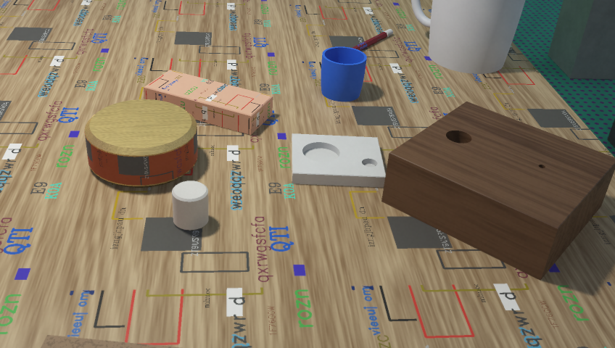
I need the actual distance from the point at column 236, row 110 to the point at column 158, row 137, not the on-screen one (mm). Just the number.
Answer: 94
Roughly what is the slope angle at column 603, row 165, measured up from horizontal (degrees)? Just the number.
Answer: 0
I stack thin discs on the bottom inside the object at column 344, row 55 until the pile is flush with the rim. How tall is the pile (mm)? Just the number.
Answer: 31
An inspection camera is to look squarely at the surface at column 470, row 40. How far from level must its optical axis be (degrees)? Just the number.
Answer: 5
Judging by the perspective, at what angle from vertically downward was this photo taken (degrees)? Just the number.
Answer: 57
